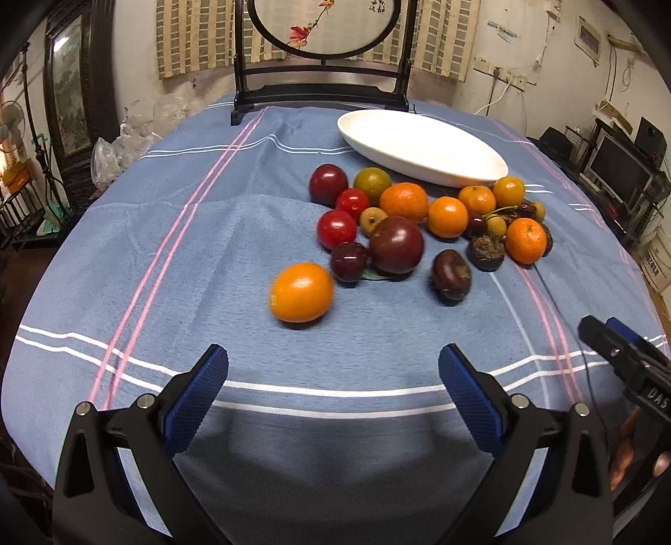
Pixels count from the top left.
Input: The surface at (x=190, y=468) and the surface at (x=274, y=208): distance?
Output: About 0.203 m.
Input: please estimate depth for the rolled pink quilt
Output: The camera can't see the rolled pink quilt from here.
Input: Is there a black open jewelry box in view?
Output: No.
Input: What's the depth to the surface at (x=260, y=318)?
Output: About 0.156 m from the camera.
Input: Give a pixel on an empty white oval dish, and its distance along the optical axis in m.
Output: (x=424, y=145), 0.352 m
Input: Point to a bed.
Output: I can't see the bed here.
